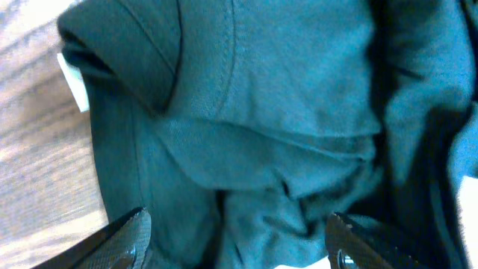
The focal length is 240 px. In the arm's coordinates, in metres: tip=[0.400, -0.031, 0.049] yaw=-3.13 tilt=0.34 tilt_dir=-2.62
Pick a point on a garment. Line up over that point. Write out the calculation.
Garment: at (271, 104)
Where the gripper would land: (215, 175)
Gap right in the picture: about 0.024 m
Gap up in the picture: about 0.041 m
Picture right, in the arm's axes = (cos(yaw), sin(yaw)) = (cos(-3.13), sin(-3.13)) = (-1.000, -0.012)
Picture up, in the arm's axes = (-sin(yaw), cos(yaw)) = (0.012, -1.000)
Move = gap right * picture right + gap up * picture up = 0.024 * (-1.000, -0.012) + 0.041 * (0.012, -1.000) = (-0.024, -0.041) m
Target = tip + move = (0.400, -0.031) + (-0.024, -0.041) = (0.376, -0.072) m
Distance to move = sqrt((-0.024)^2 + (-0.041)^2) = 0.048 m
Lined up before moving (within 0.02 m)? 0.048 >= 0.02, so no
